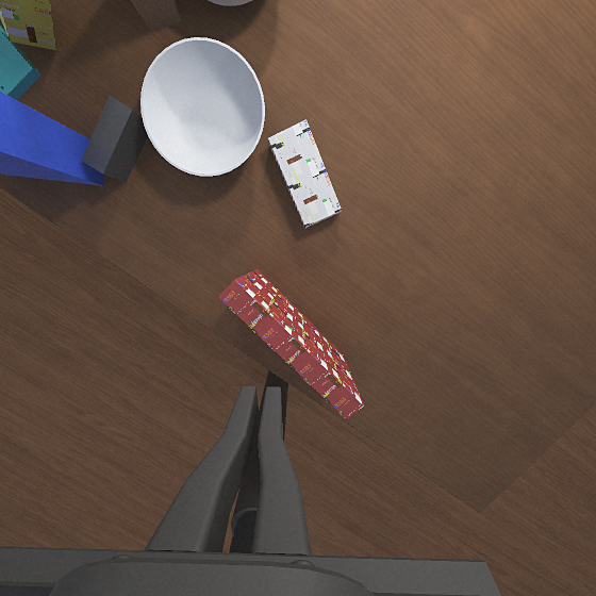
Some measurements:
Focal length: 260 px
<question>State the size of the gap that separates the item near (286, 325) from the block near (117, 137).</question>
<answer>About 9.1 inches</answer>
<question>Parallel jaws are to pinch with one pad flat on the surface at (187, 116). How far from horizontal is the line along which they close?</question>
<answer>About 86°</answer>
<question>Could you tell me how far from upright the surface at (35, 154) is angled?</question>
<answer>About 0°</answer>
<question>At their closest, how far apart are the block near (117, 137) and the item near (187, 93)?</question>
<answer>About 0.3 inches</answer>
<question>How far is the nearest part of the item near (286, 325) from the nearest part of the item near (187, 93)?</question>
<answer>About 5.4 inches</answer>
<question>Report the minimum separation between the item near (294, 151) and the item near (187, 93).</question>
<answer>About 0.5 inches</answer>
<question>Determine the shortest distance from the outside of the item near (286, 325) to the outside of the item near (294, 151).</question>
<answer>About 3.9 inches</answer>
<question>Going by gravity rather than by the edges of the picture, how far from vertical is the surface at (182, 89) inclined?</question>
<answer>About 53°</answer>
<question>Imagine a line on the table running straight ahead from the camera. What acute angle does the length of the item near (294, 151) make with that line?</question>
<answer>About 24°</answer>
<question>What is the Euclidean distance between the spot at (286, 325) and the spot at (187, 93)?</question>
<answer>About 14.0 inches</answer>
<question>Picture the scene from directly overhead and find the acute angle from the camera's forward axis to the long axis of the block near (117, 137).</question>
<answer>About 32°</answer>
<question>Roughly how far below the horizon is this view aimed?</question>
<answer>About 79°</answer>
